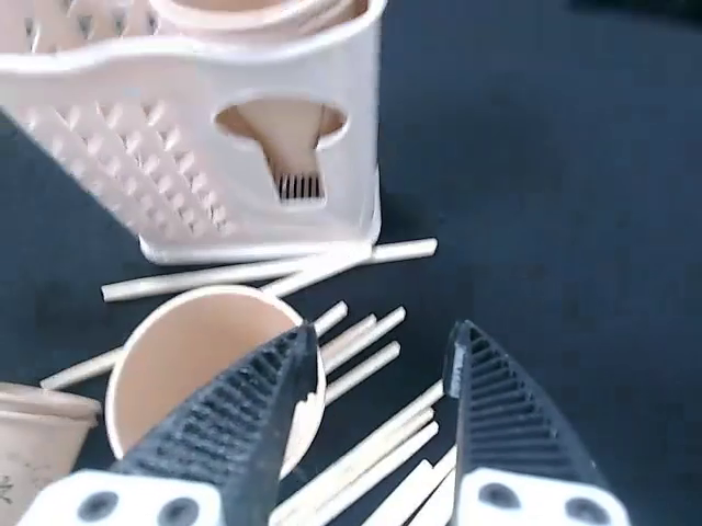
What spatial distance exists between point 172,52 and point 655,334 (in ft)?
0.865

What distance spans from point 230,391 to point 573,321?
223mm

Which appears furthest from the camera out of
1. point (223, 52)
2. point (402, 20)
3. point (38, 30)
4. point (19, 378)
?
point (402, 20)

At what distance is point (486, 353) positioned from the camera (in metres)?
0.116

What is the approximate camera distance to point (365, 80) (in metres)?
0.172

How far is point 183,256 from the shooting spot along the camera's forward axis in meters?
0.296

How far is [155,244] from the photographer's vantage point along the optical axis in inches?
11.35

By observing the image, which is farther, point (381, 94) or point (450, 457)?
point (381, 94)

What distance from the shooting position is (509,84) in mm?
331

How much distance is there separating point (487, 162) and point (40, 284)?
284 millimetres

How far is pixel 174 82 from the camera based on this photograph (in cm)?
16.5

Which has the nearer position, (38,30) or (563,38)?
(38,30)

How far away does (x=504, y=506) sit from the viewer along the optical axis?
75 millimetres

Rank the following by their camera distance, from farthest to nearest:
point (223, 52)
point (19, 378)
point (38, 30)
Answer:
point (19, 378) > point (38, 30) > point (223, 52)

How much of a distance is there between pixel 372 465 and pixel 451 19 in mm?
302

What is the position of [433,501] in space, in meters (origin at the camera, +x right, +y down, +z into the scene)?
(0.043, 0.118, 0.240)

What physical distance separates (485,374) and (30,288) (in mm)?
295

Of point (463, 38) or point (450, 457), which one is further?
point (463, 38)

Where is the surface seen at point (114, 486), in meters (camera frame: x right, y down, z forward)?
(-0.035, 0.035, 0.076)

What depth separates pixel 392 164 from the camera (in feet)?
1.034

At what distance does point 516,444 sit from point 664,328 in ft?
0.731

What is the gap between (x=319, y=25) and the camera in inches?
6.07

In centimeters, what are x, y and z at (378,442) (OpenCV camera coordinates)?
(1.7, 9.4, 25.2)
